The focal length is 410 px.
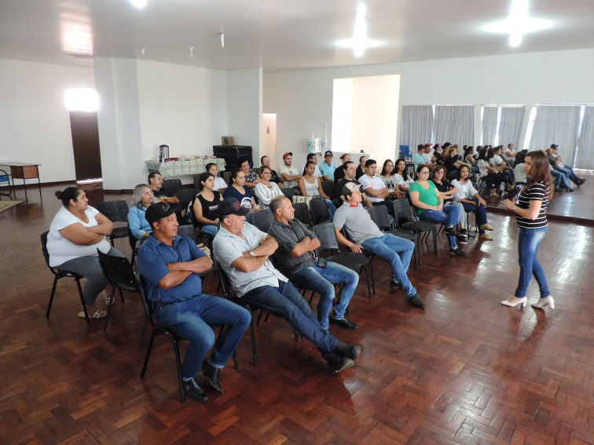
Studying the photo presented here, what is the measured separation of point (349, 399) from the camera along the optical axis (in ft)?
9.32

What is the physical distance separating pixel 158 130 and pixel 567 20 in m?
9.57

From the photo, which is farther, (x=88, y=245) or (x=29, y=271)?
(x=29, y=271)

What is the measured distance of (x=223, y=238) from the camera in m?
3.18

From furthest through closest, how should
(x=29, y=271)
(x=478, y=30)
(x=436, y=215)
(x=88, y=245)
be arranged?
(x=478, y=30), (x=436, y=215), (x=29, y=271), (x=88, y=245)

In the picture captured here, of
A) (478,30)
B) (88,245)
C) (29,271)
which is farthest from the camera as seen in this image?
(478,30)

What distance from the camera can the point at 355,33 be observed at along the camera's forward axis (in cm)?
759

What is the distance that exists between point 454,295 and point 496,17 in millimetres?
4445

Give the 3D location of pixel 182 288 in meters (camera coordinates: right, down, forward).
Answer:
(-0.80, 0.46, 2.88)

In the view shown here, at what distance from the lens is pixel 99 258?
3.46 meters

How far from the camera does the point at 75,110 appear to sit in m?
12.7

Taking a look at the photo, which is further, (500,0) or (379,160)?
(379,160)

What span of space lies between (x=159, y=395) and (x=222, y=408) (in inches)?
18.6

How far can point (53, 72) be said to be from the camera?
12.0 m

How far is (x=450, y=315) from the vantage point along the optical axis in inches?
162

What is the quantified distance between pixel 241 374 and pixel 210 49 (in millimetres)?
8141

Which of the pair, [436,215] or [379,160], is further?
[379,160]

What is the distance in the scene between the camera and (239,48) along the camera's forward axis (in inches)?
363

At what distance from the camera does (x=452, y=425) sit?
260 cm

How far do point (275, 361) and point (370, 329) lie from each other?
1.01 meters

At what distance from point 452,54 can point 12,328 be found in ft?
32.5

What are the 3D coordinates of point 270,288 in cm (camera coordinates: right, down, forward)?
(-20, 51, 321)

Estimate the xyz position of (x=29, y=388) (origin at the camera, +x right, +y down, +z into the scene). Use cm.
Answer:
(-187, 116, 290)
